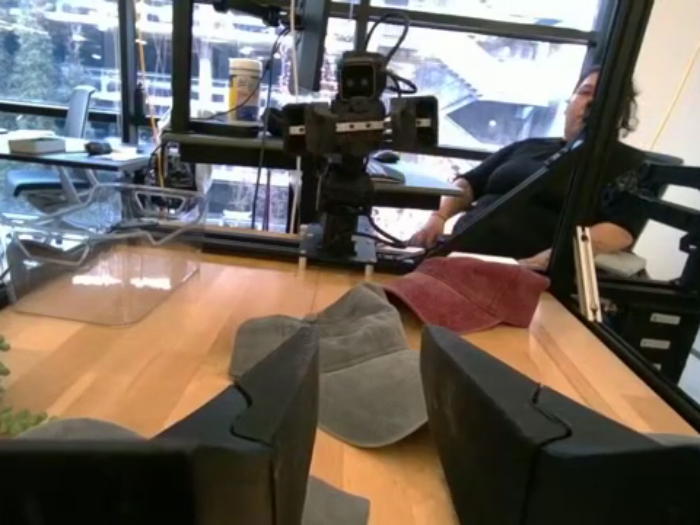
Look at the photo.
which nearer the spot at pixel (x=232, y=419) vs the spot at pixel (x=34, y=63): spot at pixel (x=232, y=419)
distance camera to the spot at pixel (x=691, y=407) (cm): 48
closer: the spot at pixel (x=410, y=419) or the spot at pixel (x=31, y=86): spot at pixel (x=410, y=419)
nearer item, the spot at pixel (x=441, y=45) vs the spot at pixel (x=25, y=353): spot at pixel (x=25, y=353)
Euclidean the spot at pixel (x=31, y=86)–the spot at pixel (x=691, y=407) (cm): 397
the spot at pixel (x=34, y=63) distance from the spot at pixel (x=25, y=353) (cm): 362
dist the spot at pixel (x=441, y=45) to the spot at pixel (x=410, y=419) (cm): 327
